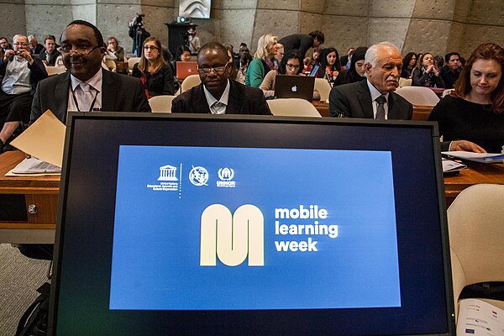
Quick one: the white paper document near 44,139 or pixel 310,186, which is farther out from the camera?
the white paper document near 44,139

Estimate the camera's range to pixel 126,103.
~14.6 feet

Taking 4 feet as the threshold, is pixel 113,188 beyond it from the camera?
yep

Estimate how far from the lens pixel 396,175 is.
~7.9 feet

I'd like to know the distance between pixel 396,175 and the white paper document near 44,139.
~5.1 feet

